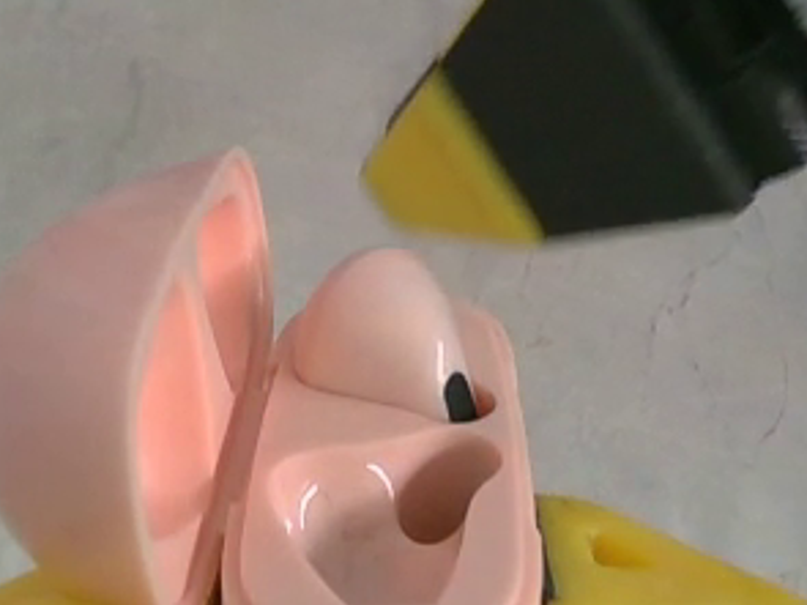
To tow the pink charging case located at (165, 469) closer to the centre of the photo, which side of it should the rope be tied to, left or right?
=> right
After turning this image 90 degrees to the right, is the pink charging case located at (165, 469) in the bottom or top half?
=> top
